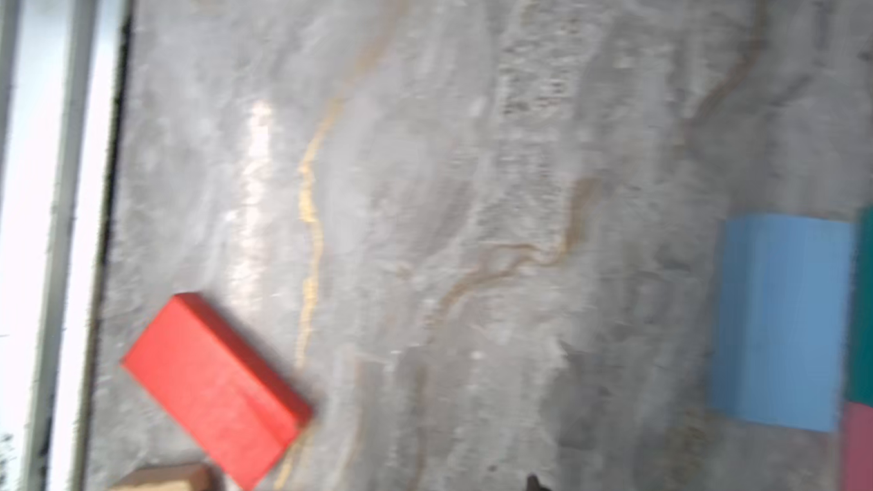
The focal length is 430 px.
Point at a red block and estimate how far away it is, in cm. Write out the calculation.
Pixel: (215, 386)
Edge pixels: (151, 321), (285, 454)
Span in the image = sqrt((285 - 151)^2 + (454 - 321)^2) = 189 px
Physical span: about 6.0 cm
Depth = focal length * physical span / span in the image = 430 * 6.0 / 189 = 13.7 cm
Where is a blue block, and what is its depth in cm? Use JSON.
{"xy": [778, 318], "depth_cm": 13.2}
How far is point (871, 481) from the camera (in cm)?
13.4
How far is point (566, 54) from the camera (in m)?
0.149
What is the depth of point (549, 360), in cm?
14.9
